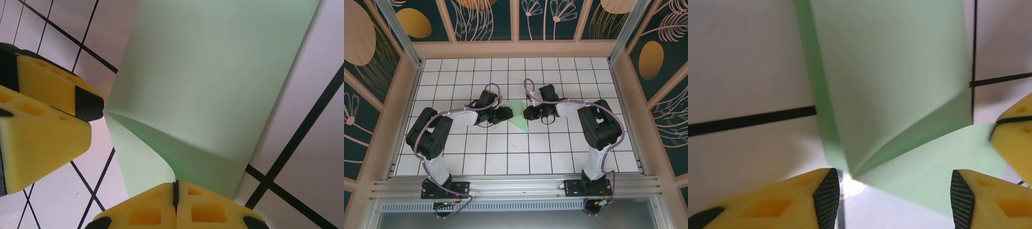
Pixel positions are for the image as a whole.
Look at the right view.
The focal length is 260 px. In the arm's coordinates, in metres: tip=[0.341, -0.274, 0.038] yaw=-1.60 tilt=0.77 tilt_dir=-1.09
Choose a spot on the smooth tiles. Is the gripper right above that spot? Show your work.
Smooth tiles: at (743, 28)
Going straight down, the gripper lands at: (852, 157)
Gap right in the picture ~ -0.041 m
Gap up in the picture ~ 0.055 m
Picture right, in the arm's axes = (cos(yaw), sin(yaw)) = (cos(-1.60), sin(-1.60)) = (-0.029, -1.000)
Picture up, in the arm's axes = (-sin(yaw), cos(yaw)) = (1.000, -0.029)
Move = gap right * picture right + gap up * picture up = -0.041 * (-0.029, -1.000) + 0.055 * (1.000, -0.029) = (0.056, 0.039) m
New position = tip + move = (0.341, -0.274) + (0.056, 0.039) = (0.397, -0.235) m
Distance to move = sqrt(0.056**2 + 0.039**2) = 0.068 m
Lined up (within 0.02 m)? 0.068 >= 0.02, so no
